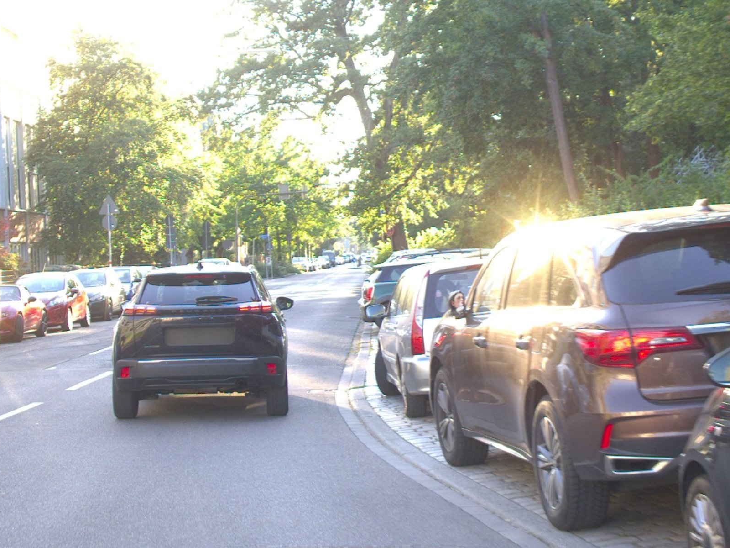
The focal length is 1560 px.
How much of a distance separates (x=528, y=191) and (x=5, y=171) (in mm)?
27095

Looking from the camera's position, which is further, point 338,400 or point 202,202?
point 202,202

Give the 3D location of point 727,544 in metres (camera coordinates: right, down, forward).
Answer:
(1.44, 1.07, 6.27)

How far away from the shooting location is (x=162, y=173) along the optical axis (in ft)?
243

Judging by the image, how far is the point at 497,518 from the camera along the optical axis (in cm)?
940

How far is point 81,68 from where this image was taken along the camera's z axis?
76.9 meters

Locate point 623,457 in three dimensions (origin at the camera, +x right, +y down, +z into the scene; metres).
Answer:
(1.28, 0.91, 7.78)

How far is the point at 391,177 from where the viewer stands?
7777 centimetres

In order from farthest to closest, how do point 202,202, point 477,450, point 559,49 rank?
point 202,202
point 559,49
point 477,450

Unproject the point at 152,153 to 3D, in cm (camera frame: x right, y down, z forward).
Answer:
(-1044, -587, 7658)

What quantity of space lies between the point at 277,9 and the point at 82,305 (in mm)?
42416

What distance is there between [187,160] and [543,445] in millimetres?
71042

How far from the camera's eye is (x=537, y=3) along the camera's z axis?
31.2m

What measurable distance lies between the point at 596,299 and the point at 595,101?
28104 mm

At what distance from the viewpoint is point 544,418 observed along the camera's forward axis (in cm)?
896

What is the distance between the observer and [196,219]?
77.2 m

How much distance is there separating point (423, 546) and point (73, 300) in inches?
1187

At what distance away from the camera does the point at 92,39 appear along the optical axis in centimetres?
7681

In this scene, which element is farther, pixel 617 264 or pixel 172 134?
pixel 172 134

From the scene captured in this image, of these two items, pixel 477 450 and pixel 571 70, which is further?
pixel 571 70

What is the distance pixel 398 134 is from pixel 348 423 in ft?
195

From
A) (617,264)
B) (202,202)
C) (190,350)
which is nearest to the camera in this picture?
(617,264)

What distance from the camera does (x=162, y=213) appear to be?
73668 mm
